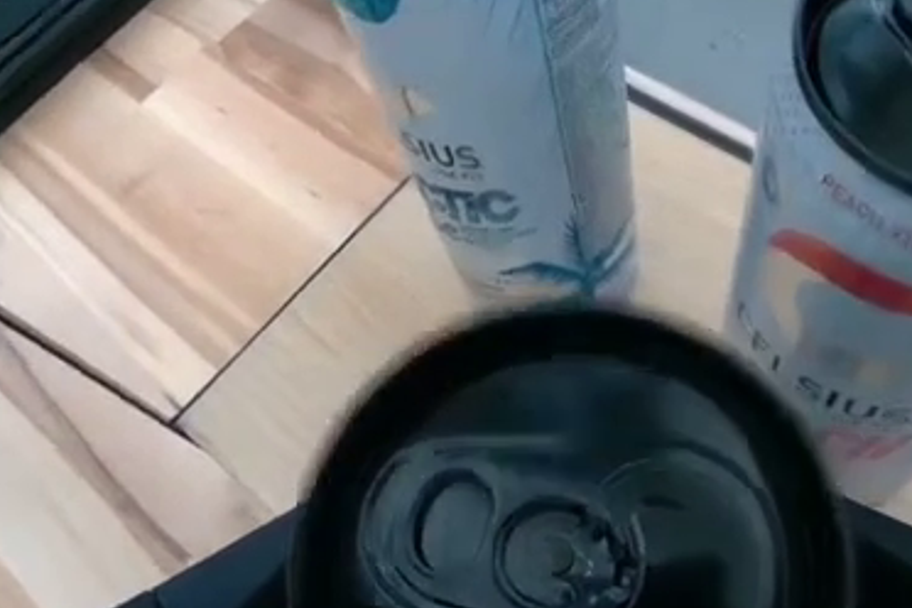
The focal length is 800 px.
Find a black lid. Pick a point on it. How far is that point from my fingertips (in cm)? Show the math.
Where the fingertips would meet: pixel (583, 521), depth ≈ 10.9 cm
Black lid: pixel (570, 567), depth ≈ 8.2 cm
Ahead = object depth - fingertip depth = 8.2 - 10.9 = -2.7 cm
Right of the fingertips ≈ -0.4 cm
Down from the fingertips ≈ 0.0 cm
Total distance = √(ahead² + right² + down²) = √((-2.7)² + (-0.4)² + 0.0²) = 2.7 cm
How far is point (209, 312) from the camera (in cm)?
35.0
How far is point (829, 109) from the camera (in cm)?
9.9
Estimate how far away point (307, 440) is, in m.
0.266
